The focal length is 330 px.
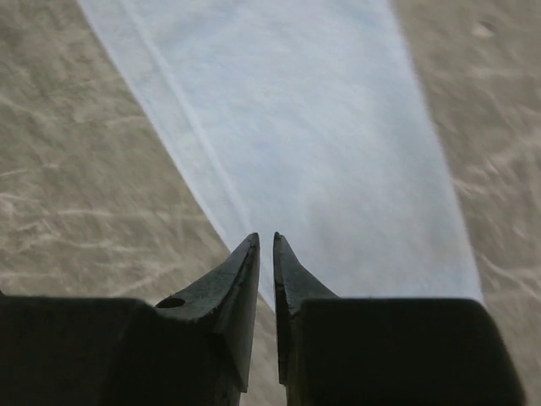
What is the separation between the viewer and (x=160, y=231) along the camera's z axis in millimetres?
260

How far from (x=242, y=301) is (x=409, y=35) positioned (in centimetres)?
21.3

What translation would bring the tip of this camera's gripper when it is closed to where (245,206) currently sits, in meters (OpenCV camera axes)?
(-0.019, -0.014, 0.104)

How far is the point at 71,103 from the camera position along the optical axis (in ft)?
0.753

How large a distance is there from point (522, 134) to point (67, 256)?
0.364 m

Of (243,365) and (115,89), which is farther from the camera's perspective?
(115,89)

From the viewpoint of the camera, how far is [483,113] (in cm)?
23.9

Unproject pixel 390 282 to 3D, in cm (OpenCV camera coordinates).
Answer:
(9.5, 6.8, 27.9)

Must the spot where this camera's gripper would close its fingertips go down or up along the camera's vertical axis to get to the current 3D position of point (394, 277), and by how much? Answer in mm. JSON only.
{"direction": "down", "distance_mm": 46}

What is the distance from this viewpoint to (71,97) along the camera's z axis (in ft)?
0.749

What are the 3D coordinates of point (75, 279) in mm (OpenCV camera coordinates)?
(-166, 64, 271)

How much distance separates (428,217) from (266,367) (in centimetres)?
19.4

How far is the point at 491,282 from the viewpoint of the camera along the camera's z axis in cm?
28.2

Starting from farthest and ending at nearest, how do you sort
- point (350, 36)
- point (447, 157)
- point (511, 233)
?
point (511, 233), point (447, 157), point (350, 36)

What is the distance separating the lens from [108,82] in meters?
0.226

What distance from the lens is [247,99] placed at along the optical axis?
226 mm

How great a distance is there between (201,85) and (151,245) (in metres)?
0.129

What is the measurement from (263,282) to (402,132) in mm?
158

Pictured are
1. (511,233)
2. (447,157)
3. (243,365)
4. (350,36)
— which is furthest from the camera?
(511,233)

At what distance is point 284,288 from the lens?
0.087m

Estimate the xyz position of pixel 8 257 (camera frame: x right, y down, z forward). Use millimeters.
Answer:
(-216, 45, 263)

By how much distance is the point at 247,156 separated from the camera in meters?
0.239

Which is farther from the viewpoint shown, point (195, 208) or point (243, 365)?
point (195, 208)

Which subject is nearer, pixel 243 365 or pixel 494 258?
pixel 243 365

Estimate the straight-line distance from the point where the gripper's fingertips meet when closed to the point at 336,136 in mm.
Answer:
116

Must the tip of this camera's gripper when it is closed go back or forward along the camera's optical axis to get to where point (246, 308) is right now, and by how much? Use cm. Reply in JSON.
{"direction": "back", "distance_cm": 3.9}

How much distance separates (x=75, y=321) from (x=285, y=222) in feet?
0.743
